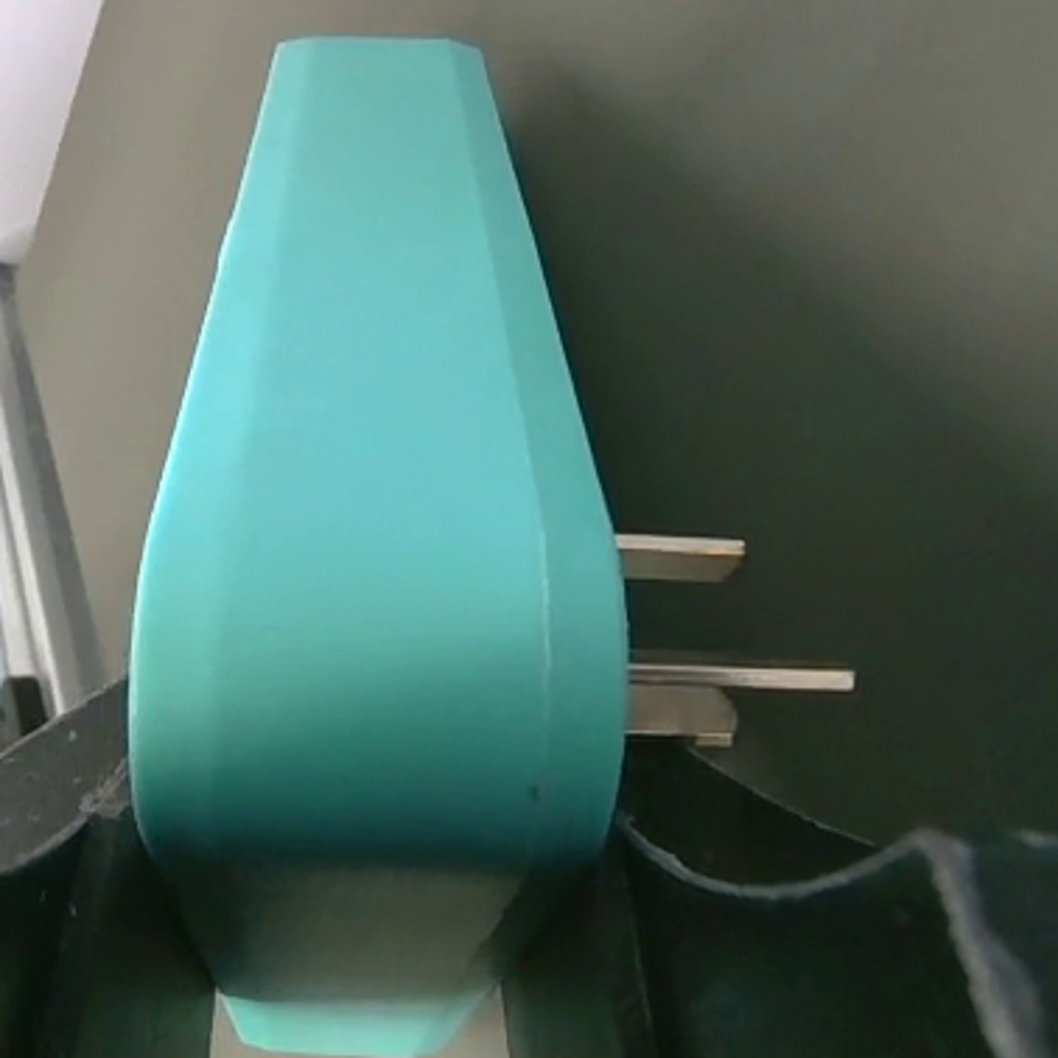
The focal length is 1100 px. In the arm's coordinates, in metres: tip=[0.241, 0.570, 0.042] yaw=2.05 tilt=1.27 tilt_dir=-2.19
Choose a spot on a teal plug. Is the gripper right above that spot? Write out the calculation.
Teal plug: pixel (368, 485)
Where the gripper would land: (511, 615)
Gap right in the image ≈ 0.061 m, ignoring height (the point only appears left of the landing spot because of the viewpoint)
Gap up in the image ≈ 0.009 m
Image right, in the arm's axes = (cos(yaw), sin(yaw)) = (cos(2.05), sin(2.05)) = (-0.461, 0.887)
Image up, in the arm's axes = (-sin(yaw), cos(yaw)) = (-0.887, -0.461)
Move = gap right × image right + gap up × image up = 0.061 × (-0.461, 0.887) + 0.009 × (-0.887, -0.461) = (-0.036, 0.050) m
New position = tip + move = (0.241, 0.570) + (-0.036, 0.050) = (0.205, 0.620) m
Length of the move = √((-0.036)² + 0.050²) = 0.062 m
Lined up (within 0.02 m)? 0.062 ≥ 0.02, so no
